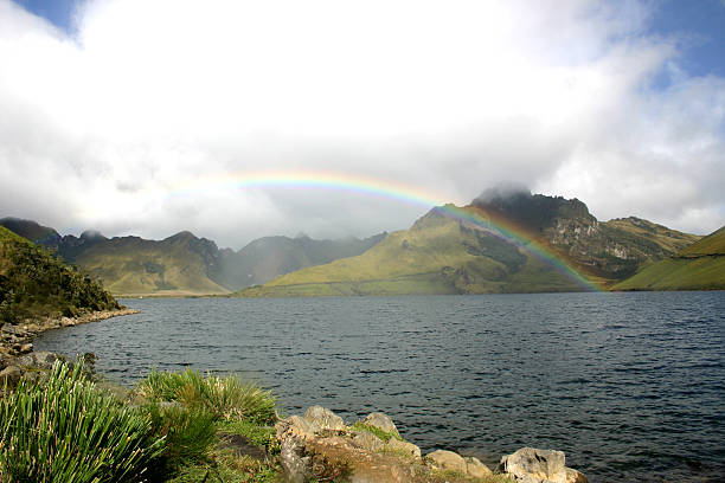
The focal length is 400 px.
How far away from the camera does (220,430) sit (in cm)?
1391

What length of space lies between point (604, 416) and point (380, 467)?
2322 cm

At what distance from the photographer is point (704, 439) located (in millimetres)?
23266

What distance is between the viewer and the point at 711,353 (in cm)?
5100

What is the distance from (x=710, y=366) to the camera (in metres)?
43.3

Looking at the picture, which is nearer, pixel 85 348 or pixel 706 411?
pixel 706 411

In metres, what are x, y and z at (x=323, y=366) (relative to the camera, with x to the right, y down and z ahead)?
(-4.52, 14.67, 47.00)

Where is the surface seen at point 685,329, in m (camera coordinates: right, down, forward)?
(61.21, 16.73, 75.94)

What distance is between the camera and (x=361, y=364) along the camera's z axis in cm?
4834

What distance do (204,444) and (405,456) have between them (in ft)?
25.9

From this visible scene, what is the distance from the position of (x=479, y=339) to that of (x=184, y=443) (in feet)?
217

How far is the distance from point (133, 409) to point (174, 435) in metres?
1.31

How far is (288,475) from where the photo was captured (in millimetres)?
10578

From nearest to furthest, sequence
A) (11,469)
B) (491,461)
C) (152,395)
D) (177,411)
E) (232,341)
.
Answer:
(11,469) → (177,411) → (152,395) → (491,461) → (232,341)

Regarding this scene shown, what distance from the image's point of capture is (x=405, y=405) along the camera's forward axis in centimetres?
3075

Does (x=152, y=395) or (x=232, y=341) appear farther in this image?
(x=232, y=341)

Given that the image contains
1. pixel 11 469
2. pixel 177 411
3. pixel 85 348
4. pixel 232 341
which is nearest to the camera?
pixel 11 469

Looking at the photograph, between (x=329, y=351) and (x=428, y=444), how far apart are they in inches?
1475

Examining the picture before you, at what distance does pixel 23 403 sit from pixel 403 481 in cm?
946

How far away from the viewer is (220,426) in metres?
14.6

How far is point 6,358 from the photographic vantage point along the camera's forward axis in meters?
27.8

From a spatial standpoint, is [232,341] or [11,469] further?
[232,341]

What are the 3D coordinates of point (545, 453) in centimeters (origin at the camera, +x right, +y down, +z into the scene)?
(820, 952, 1794)
